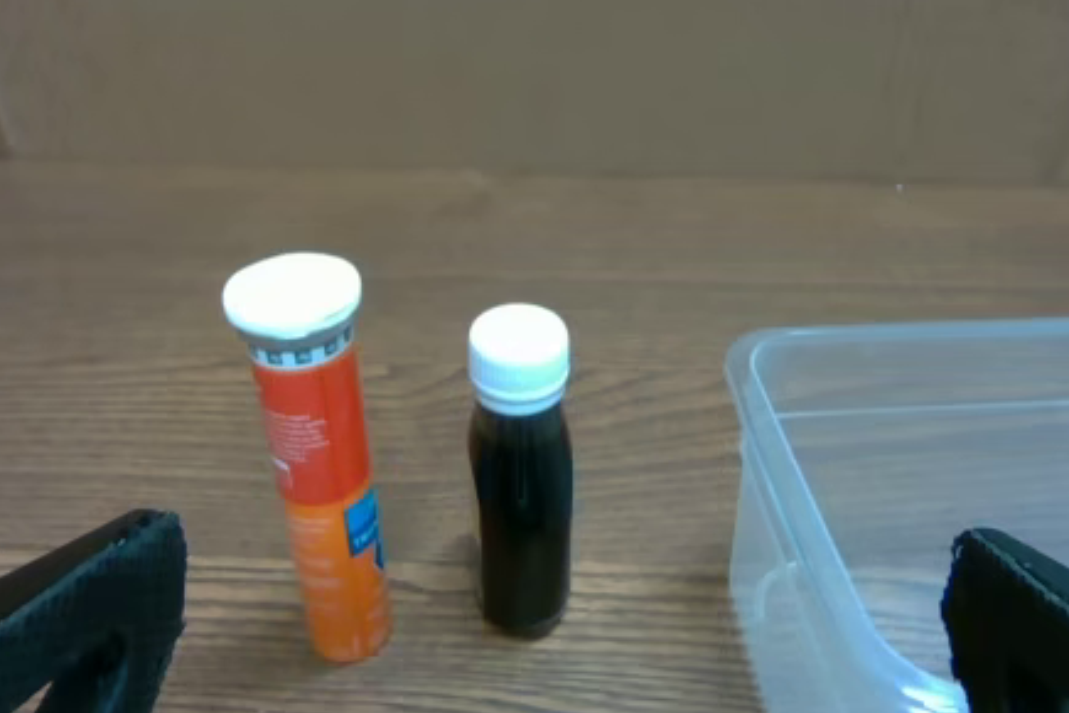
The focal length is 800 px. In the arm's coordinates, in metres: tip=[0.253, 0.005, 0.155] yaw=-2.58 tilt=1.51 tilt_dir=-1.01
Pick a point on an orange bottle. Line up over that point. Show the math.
Orange bottle: at (291, 298)
Spot straight below the gripper: below the picture
Gap right in the picture ≈ -0.067 m
Gap up in the picture ≈ 0.104 m
Picture right, in the arm's axes = (cos(yaw), sin(yaw)) = (cos(-2.58), sin(-2.58)) = (-0.846, -0.533)
Picture up, in the arm's axes = (-sin(yaw), cos(yaw)) = (0.533, -0.846)
Move = gap right × picture right + gap up × picture up = -0.067 × (-0.846, -0.533) + 0.104 × (0.533, -0.846) = (0.112, -0.052) m
Goal = tip + move = (0.253, 0.005) + (0.112, -0.052) = (0.365, -0.047) m
Length of the move = √(0.112² + (-0.052)²) = 0.123 m
Lined up before moving (within 0.02 m)? 0.123 ≥ 0.02, so no
